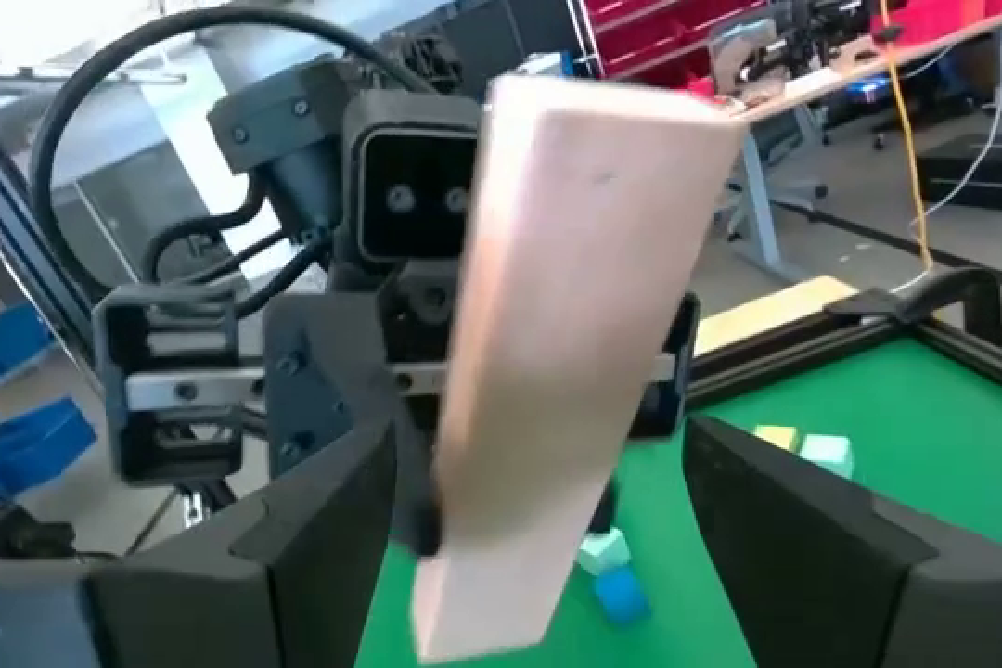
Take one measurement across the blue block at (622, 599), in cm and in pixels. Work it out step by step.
Physical size ≈ 3.7 cm
Endpoints: (610, 570), (633, 622)
Size in pixels = √((633 - 610)² + (622 - 570)²) = 57 px
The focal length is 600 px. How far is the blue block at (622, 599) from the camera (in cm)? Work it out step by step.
Distance = focal length × physical size / size in pixels = 600 × 3.7 / 57 = 38.9 cm
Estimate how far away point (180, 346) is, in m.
0.18
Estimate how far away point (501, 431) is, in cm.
10.5
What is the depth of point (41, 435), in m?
2.99
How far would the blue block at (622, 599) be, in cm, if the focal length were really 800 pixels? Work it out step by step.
Distance = focal length × physical size / size in pixels = 800 × 3.7 / 57 = 51.9 cm
